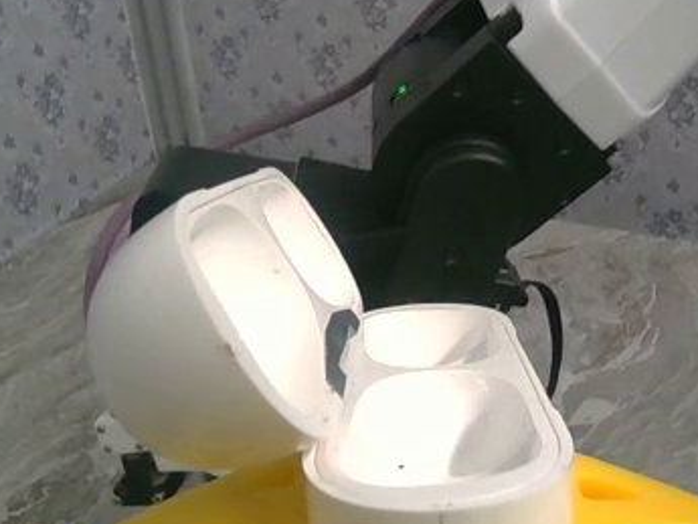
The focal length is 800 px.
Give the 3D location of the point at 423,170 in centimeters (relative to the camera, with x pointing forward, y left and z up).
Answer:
(23.6, -2.3, 2.7)

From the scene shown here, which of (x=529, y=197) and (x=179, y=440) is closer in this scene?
(x=179, y=440)

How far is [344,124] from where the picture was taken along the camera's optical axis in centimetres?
82.5

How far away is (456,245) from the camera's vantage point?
0.810 feet

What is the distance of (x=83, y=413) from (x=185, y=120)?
439 millimetres

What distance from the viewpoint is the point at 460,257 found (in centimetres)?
24.9

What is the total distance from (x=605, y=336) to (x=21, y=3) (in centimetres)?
56.5

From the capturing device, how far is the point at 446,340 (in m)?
0.09

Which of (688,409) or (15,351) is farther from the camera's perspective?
(15,351)

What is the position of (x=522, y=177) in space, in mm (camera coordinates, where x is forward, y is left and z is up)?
(240, -54, 26)

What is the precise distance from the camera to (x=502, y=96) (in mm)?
230

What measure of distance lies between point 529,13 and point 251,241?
0.549ft

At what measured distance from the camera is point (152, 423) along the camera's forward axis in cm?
6.7

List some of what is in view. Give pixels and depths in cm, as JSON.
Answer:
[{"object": "white charging case", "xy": [431, 512], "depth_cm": 5.5}]

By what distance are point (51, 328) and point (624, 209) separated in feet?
1.66

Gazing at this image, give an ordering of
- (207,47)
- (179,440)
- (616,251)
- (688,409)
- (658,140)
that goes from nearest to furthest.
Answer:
1. (179,440)
2. (688,409)
3. (616,251)
4. (658,140)
5. (207,47)

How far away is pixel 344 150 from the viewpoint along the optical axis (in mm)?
841

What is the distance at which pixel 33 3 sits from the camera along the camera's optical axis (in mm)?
716
